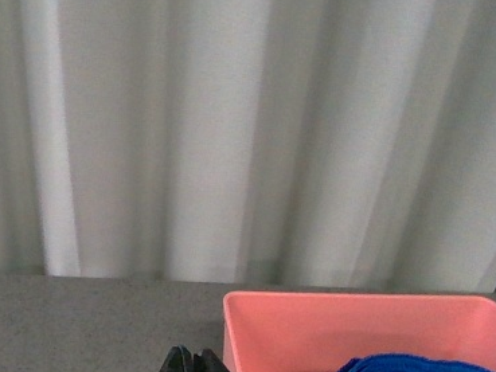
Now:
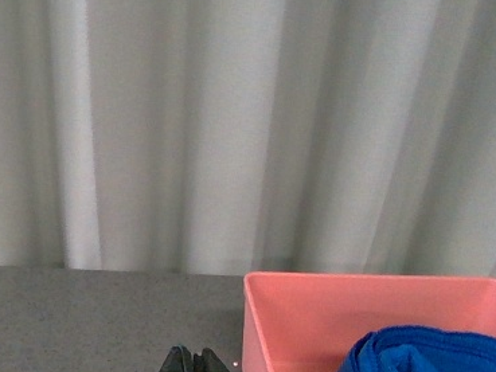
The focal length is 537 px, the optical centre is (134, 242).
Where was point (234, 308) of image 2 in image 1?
[217, 319]
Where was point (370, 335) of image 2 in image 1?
[353, 362]
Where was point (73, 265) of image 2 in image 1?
[51, 271]
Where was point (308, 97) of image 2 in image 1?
[295, 99]
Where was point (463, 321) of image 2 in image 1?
[450, 339]
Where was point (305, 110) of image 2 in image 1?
[292, 113]
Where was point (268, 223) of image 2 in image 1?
[252, 229]
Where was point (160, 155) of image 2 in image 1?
[140, 159]
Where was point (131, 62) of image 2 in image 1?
[107, 64]
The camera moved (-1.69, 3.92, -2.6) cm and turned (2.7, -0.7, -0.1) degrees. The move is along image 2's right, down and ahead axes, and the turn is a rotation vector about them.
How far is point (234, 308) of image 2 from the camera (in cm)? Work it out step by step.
Same point in image 1: (217, 319)
Lens distortion: small
Without the rotation = (217, 319) rotated by (-2.7, 0.7, 0.1) degrees = (224, 345)
Shift in y = 345 − 308 = 37 px
Pixels from centre = 345 − 242 = 103 px
Depth = (focal length × move down − pixels from centre × move ahead) / shift = (537 × 3.92 − 103 × (-2.6)) / 37 = (2105.04 − (-267.8)) / 37 = 2372.84 / 37 = 64.1 cm
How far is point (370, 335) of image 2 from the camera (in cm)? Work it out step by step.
Same point in image 1: (353, 362)
Lens distortion: small
Without the rotation = (353, 362) rotated by (-2.7, 0.7, 0.1) degrees = (363, 390)
Shift in y = 390 − 335 = 55 px
Pixels from centre = 390 − 242 = 148 px
Depth = (focal length × move down − pixels from centre × move ahead) / shift = (537 × 3.92 − 148 × (-2.6)) / 55 = (2105.04 − (-384.8)) / 55 = 2489.84 / 55 = 45.3 cm
